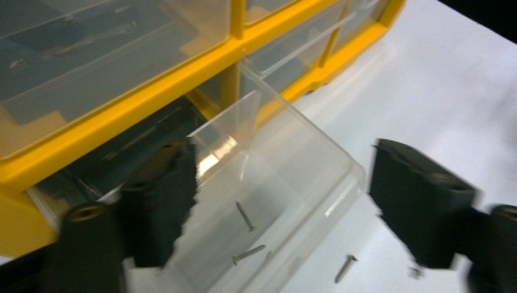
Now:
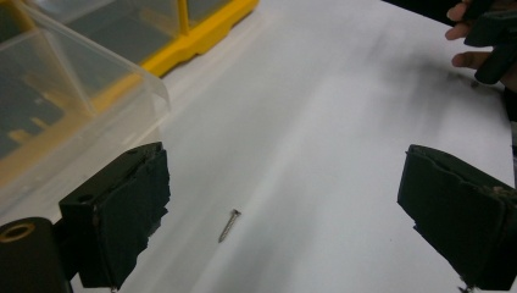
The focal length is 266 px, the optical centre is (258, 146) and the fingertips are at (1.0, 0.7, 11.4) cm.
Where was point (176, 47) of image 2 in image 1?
[311, 79]
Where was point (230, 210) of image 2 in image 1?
[348, 254]
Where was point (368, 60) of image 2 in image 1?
[494, 116]
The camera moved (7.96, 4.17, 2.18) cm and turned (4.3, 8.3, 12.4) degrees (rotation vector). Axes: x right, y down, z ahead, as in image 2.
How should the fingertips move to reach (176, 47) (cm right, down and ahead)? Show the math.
Match in image 1: (311, 79)
Lens distortion: small
Corrected for the turn = (311, 79) rotated by (-4.3, -8.3, -12.4) degrees = (259, 95)
Disparity in x = 259 − 176 = 83 px
Pixels from centre = 259 − 258 = 1 px
Depth = (focal length × move right − pixels from centre × move ahead) / disparity = (266 × 7.96 − 1 × 2.18) / 83 = (2117.36 − 2.18) / 83 = 2115.18 / 83 = 25.5 cm
Right of the camera ≈ -8.0 cm
Down from the camera ≈ -9.6 cm
From the fingertips = (right, down, depth) − fingertips = (-8.0, -9.6, 25.5) − (1.0, 0.7, 11.4) = (-9.0, -10.3, 14.1) cm
Is that point where the fingertips would close? no
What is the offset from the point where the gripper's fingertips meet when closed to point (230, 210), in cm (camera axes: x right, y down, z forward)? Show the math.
Match in image 1: (348, 254)
Lens distortion: small
Corrected for the turn = (348, 254) rotated by (-4.3, -8.3, -12.4) degrees = (332, 255)
Disparity in x = 332 − 230 = 102 px
Pixels from centre = 332 − 258 = 74 px
Depth = (focal length × move right − pixels from centre × move ahead) / disparity = (266 × 7.96 − 74 × 2.18) / 102 = (2117.36 − 161.32) / 102 = 1956.04 / 102 = 19.2 cm
Right of the camera = (x − centre x) × depth / focal length = (230 − 258) × 19.2 / 266 = -2.0 cm
Down from the camera = (y − centre y) × depth / focal length = (210 − 146) × 19.2 / 266 = 4.6 cm
From the fingertips = (right, down, depth) − fingertips = (-2.0, 4.6, 19.2) − (1.0, 0.7, 11.4) = (-3.0, 3.9, 7.8) cm
Is that point where the fingertips would close? no
